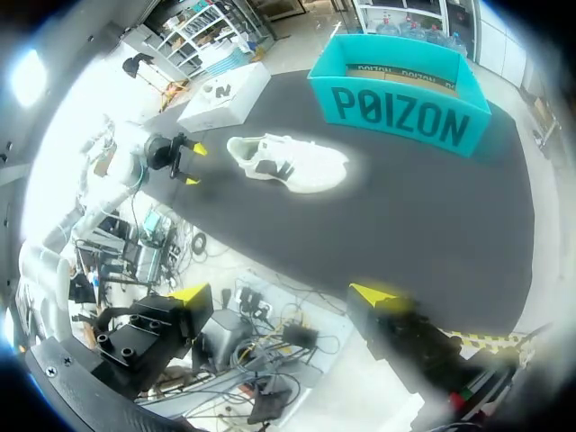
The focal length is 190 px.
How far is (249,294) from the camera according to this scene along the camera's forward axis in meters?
1.094

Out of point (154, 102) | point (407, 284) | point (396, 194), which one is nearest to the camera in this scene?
point (407, 284)

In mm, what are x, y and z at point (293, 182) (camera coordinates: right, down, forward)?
(25, -75, 391)

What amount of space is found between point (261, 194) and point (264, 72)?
55.9 cm

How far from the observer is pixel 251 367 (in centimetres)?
81.0

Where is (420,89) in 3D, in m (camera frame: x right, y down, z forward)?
(0.252, -0.233, 0.213)

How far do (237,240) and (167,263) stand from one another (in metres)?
1.723

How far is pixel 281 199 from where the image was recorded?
46.0 cm

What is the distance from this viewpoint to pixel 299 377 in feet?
2.274

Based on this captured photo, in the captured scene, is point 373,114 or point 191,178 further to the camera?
point 191,178

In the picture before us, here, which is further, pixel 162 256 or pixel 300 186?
pixel 162 256

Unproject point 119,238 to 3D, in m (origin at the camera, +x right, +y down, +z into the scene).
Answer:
(-1.868, 0.238, 1.588)

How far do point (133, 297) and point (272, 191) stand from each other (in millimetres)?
3079

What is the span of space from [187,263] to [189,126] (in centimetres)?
132.6

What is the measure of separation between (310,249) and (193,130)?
0.767 m

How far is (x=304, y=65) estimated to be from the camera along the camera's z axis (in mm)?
1877

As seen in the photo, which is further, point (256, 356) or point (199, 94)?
point (256, 356)

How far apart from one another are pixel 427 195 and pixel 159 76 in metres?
5.446

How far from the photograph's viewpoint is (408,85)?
223 mm

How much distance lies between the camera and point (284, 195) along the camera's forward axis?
45.8 centimetres

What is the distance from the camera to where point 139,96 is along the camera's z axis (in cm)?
280.6

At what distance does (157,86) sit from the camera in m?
3.051

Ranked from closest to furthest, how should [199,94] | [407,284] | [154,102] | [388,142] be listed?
[407,284], [388,142], [199,94], [154,102]
